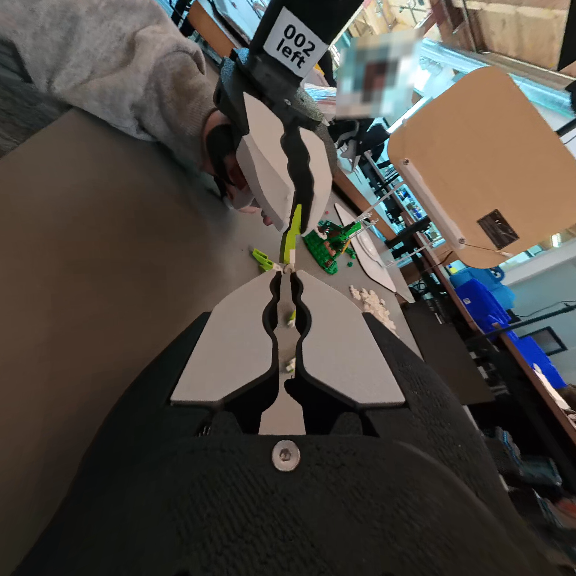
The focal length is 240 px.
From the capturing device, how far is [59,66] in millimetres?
181

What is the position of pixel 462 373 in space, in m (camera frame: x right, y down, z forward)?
(0.375, 0.182, 0.518)

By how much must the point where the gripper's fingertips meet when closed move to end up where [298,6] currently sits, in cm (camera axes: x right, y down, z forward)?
(0.7, -17.0, 0.8)

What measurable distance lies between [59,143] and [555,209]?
68.9cm

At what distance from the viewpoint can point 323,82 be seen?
3.814ft

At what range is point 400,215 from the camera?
2270mm

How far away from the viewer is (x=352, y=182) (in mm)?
664

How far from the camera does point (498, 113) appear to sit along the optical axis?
1.474ft

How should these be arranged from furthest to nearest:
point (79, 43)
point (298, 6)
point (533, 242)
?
point (533, 242) > point (79, 43) > point (298, 6)

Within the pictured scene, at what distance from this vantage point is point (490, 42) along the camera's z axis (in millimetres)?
4419

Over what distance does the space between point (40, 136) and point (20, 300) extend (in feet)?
0.358

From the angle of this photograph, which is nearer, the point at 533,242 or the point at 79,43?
the point at 79,43

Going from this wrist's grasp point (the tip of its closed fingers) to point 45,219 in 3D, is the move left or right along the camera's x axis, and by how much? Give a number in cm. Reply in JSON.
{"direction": "left", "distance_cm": 12.3}

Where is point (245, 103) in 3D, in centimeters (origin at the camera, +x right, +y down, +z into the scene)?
(-2.5, -10.9, 14.2)

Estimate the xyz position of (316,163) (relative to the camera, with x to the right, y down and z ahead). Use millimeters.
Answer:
(19, -81, 158)

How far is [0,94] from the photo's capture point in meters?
0.878

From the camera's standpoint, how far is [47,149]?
14.2 centimetres

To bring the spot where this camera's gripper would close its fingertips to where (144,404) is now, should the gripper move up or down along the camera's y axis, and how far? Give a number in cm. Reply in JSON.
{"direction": "down", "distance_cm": 3.9}

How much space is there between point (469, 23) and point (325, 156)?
694.2 cm

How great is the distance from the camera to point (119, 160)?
177 millimetres

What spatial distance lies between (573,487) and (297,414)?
5.401 feet

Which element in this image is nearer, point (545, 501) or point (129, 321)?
point (129, 321)

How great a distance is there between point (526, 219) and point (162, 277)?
24.17 inches

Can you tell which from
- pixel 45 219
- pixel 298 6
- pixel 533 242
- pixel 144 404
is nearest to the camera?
pixel 144 404

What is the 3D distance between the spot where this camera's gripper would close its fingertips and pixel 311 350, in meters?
0.072

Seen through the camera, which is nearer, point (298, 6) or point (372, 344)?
point (372, 344)

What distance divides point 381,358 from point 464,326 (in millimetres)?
1932
